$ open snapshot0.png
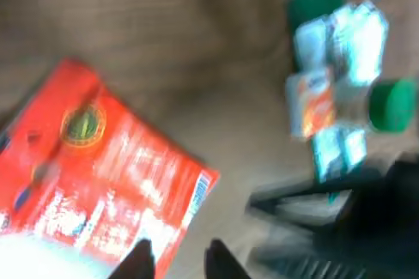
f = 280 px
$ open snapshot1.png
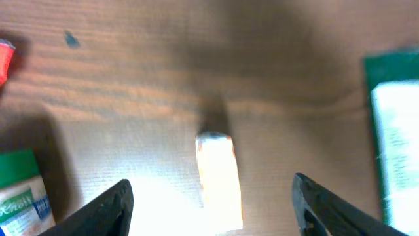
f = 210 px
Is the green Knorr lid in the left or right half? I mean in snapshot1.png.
left
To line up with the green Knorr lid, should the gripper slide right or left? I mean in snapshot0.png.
right
